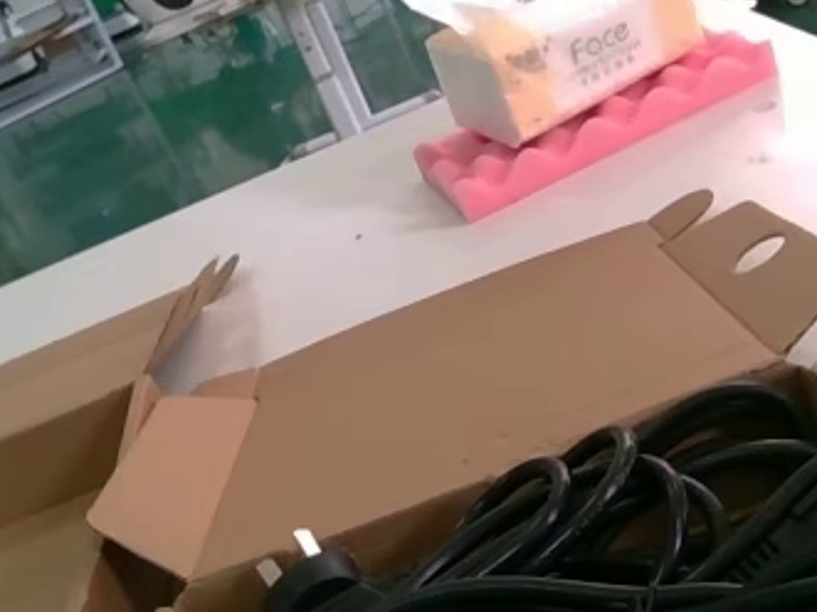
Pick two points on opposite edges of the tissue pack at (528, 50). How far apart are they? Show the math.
Actual span ≈ 17.4 cm
Endpoints: (438, 77), (691, 2)
Apparent span = √((691 − 438)² + (77 − 2)²) = 264 px
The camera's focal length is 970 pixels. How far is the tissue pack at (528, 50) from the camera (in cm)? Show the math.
Depth = focal length × actual span ÷ apparent span = 970 × 17.4 ÷ 264 = 63.9 cm
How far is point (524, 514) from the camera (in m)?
0.307
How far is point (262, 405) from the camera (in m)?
0.506
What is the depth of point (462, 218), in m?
0.634
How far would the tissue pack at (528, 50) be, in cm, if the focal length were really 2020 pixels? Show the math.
Depth = focal length × actual span ÷ apparent span = 2020 × 17.4 ÷ 264 = 133.1 cm
